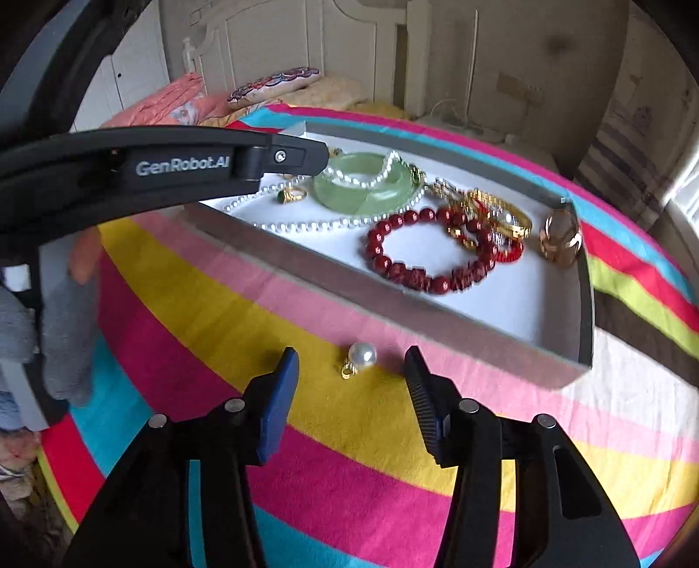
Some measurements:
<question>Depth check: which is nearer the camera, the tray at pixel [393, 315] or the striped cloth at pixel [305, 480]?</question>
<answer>The striped cloth sits closer.</answer>
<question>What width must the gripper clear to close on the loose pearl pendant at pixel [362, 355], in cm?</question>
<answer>The loose pearl pendant at pixel [362, 355]: about 1.2 centimeters.</answer>
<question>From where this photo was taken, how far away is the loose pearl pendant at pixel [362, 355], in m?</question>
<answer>Roughly 0.121 meters.</answer>
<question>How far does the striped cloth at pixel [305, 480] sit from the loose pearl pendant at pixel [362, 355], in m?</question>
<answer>0.064 meters</answer>
